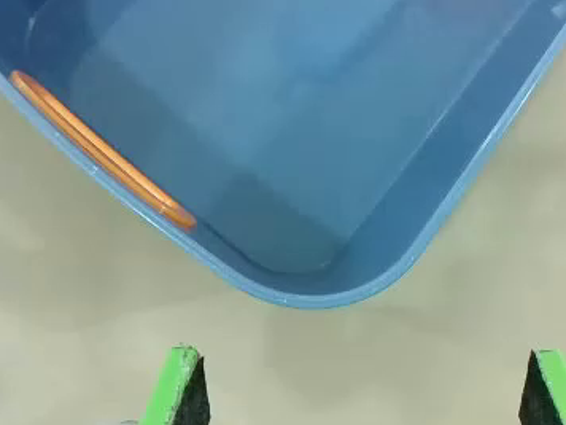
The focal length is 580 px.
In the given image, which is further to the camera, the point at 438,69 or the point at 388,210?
the point at 438,69

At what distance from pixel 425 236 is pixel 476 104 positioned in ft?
0.277

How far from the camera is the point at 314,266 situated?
0.241 meters

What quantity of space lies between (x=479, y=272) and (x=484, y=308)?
0.017 meters

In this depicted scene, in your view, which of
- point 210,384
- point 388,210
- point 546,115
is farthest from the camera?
point 546,115

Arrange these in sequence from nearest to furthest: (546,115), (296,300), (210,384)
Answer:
(296,300)
(210,384)
(546,115)

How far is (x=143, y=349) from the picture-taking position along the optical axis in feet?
0.797

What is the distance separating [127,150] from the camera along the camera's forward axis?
0.247 m

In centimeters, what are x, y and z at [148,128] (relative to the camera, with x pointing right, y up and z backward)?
(-6.0, 3.7, -24.8)

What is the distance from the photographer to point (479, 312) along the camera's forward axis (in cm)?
25.3

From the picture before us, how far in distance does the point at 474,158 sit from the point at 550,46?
48mm

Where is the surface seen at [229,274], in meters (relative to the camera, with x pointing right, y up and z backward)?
(-0.015, -0.017, -0.157)

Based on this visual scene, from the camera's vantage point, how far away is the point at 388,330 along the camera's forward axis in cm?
25.0

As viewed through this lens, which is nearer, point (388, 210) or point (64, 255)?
point (388, 210)

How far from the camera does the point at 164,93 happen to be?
9.89 inches

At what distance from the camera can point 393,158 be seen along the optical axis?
250mm

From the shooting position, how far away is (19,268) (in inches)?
9.57

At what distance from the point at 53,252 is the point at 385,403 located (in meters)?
0.163

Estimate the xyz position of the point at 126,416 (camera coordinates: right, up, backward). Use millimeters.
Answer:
(-71, -90, -239)

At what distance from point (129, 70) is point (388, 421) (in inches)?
7.76

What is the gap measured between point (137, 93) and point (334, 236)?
4.28 inches

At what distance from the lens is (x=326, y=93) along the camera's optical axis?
254 millimetres

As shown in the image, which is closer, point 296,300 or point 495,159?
point 296,300
